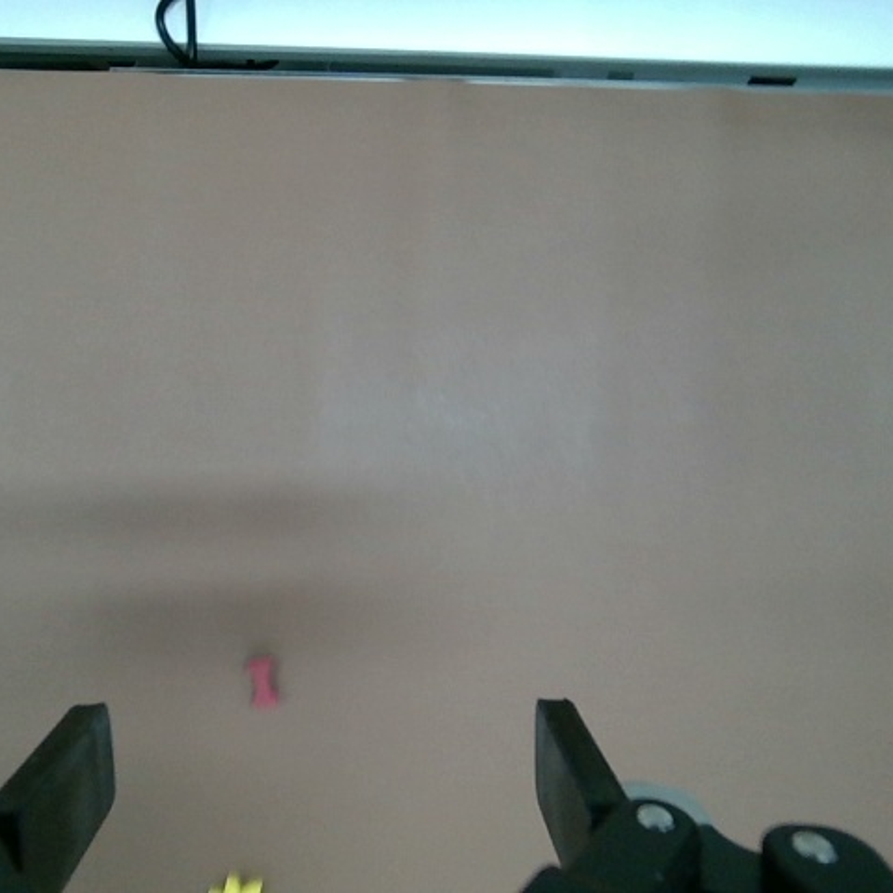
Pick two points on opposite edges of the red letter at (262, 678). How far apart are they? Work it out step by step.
Physical span ~ 3.6 cm
Opposite edges: (260, 655), (266, 708)
Span in the image = sqrt((266 - 260)**2 + (708 - 655)**2) = 53 px
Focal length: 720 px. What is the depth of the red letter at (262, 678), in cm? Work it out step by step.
Depth = focal length * physical span / span in the image = 720 * 3.6 / 53 = 48.9 cm
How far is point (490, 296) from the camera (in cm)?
48.9
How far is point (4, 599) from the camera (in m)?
0.474
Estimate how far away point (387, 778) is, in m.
0.479
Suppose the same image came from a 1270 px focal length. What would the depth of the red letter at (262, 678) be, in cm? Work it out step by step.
Depth = focal length * physical span / span in the image = 1270 * 3.6 / 53 = 86.3 cm
